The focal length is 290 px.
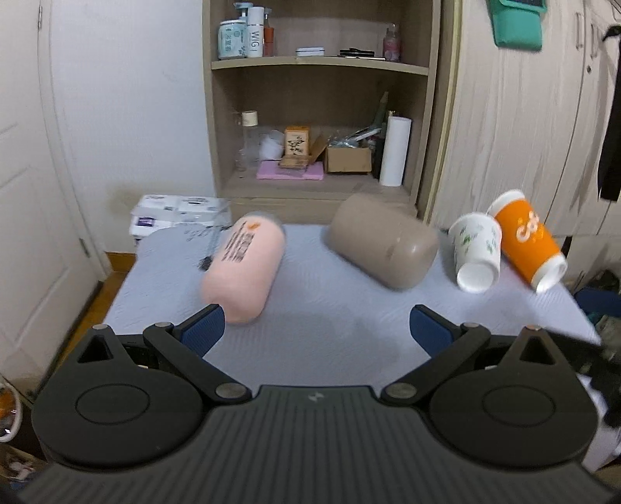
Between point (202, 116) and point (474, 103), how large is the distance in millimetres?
861

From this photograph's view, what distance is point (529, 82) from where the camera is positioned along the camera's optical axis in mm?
433

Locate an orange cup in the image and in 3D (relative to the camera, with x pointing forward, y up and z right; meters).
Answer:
(528,240), at (0.310, 0.001, 0.286)

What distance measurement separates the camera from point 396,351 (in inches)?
9.64

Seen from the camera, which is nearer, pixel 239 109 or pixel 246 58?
pixel 246 58

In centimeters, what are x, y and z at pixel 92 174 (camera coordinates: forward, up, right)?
(100.1, 30.0, -100.2)

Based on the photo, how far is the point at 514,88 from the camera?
1.478 feet

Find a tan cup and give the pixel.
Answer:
(382, 247)

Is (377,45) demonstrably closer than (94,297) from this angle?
Yes

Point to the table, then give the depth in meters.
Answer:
(341, 330), 0.265 meters

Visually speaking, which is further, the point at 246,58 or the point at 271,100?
the point at 271,100

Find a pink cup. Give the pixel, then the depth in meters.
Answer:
(245,267), 0.247 meters

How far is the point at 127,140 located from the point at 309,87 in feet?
2.469

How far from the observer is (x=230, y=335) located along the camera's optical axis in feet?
0.829

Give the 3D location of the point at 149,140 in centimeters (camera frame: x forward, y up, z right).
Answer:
(95.1, 39.1, -64.3)

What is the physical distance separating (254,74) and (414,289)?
30.16 inches

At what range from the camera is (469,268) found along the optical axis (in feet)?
0.965

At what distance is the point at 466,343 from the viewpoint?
0.257 feet

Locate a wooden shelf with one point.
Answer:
(322, 66)

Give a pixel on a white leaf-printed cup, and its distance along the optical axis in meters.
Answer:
[477, 248], 0.293 meters

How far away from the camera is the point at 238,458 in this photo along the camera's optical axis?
0.040 meters

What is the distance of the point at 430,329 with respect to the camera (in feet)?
0.389

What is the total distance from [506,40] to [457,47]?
11.4 centimetres
